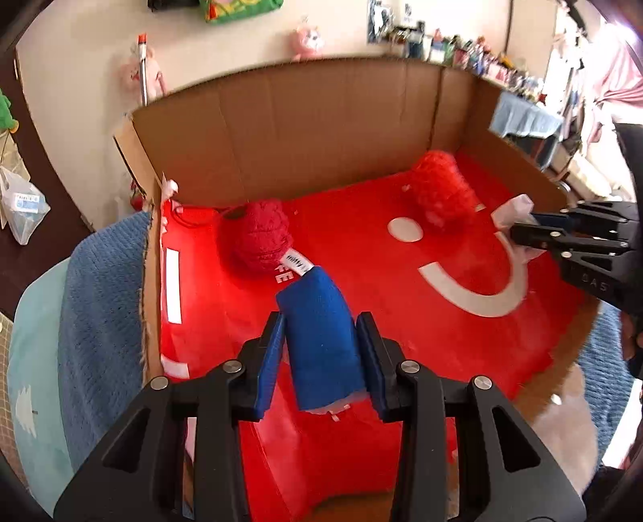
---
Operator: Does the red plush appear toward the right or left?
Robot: right
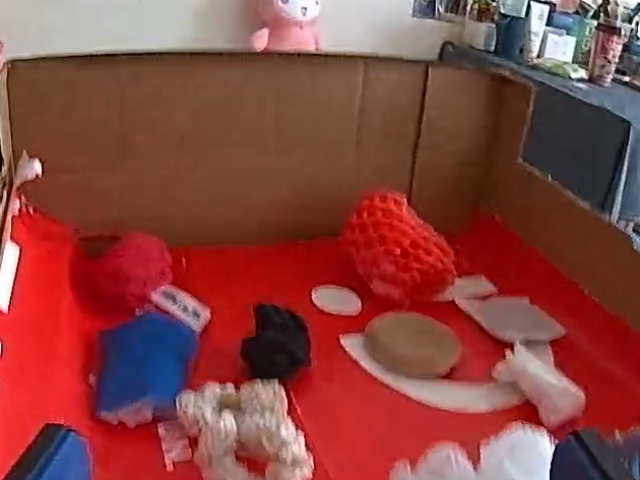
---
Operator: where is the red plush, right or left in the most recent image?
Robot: left
